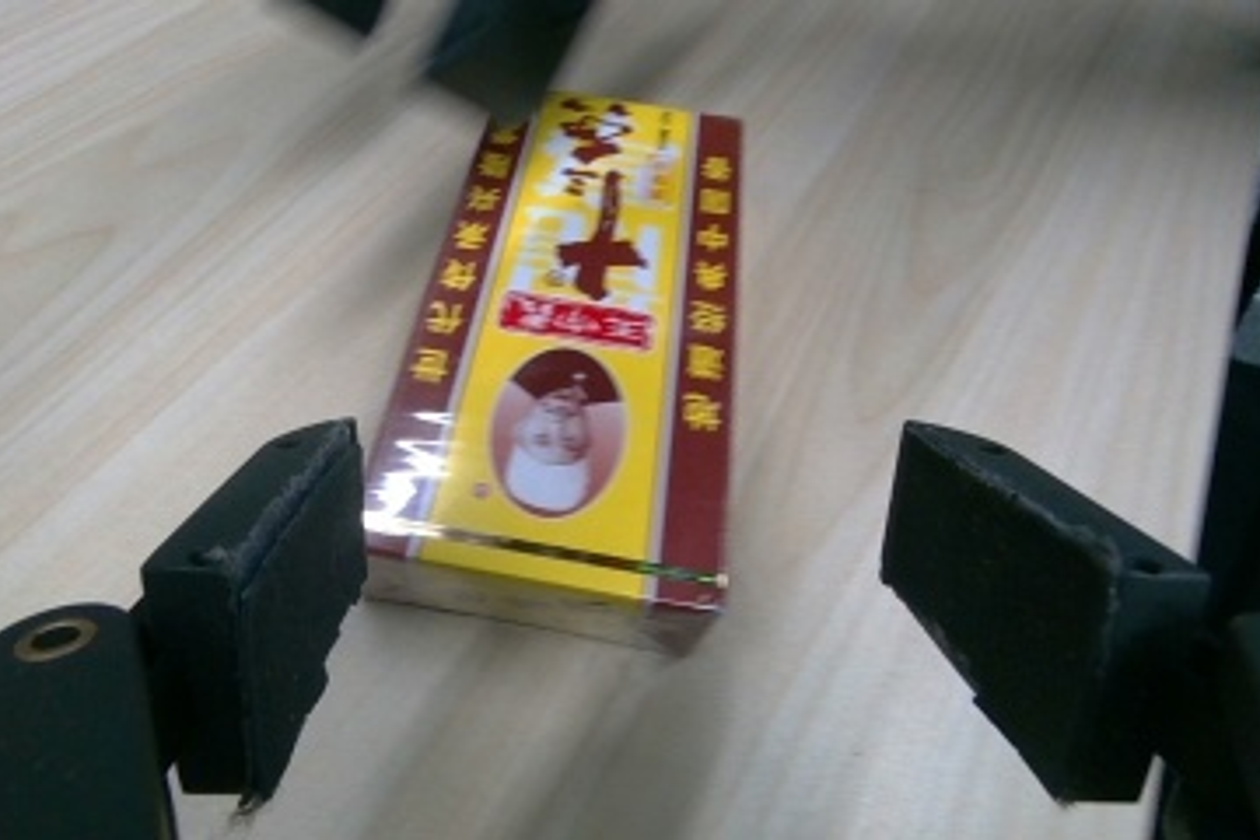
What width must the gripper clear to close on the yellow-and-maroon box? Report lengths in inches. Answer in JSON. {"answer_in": 2.3}
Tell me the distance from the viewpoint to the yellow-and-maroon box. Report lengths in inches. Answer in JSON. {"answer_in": 5.1}
